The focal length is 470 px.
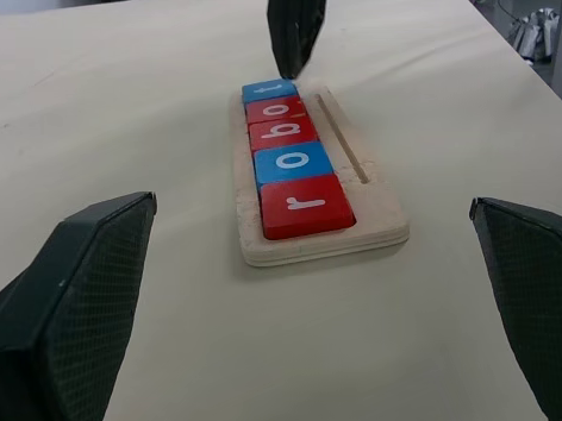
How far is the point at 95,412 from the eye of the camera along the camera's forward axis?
7.3cm

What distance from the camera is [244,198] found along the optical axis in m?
0.217

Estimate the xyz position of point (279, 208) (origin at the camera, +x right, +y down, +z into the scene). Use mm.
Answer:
(-1, -1, 200)

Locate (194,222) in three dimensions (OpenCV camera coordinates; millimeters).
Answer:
(-40, 6, 220)

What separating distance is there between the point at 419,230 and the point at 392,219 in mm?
14

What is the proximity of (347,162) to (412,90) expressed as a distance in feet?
0.383

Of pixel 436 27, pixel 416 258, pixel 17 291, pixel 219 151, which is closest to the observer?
pixel 17 291

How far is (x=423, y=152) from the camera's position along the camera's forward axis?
0.819ft

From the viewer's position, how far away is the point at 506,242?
0.296ft

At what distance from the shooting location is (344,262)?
0.608 feet

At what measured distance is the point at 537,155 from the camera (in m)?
0.233

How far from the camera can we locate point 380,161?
24.7cm

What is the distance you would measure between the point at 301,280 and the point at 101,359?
111mm

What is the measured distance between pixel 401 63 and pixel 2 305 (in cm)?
35.2

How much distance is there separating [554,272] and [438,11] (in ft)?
1.540

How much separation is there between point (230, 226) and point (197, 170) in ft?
0.207

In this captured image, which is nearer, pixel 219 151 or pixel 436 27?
pixel 219 151

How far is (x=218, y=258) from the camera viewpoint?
197 mm

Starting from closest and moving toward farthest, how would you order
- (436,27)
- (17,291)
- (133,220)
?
(17,291) → (133,220) → (436,27)

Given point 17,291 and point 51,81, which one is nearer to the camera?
point 17,291

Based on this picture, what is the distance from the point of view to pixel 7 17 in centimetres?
78.8

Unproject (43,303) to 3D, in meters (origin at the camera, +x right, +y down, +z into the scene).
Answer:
(-0.031, 0.012, 0.061)
